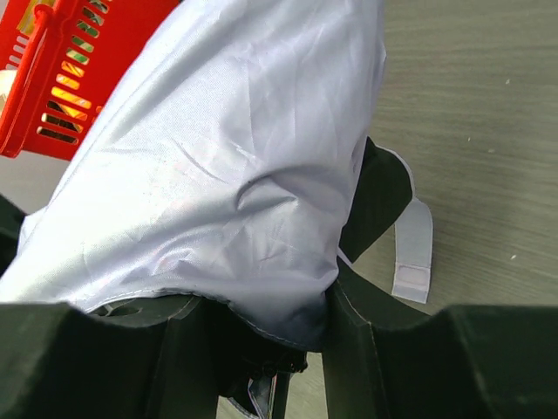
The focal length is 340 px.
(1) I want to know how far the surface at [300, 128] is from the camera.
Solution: 8.9cm.
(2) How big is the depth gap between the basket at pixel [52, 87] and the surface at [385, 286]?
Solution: 5.2cm.
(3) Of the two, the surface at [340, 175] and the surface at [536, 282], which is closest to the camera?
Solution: The surface at [340, 175].
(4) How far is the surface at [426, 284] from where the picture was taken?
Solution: 29.2cm.
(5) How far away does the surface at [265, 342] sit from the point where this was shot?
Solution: 10.1cm.
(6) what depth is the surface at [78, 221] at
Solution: 9.4cm.
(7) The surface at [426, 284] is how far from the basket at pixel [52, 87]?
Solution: 42.7cm.
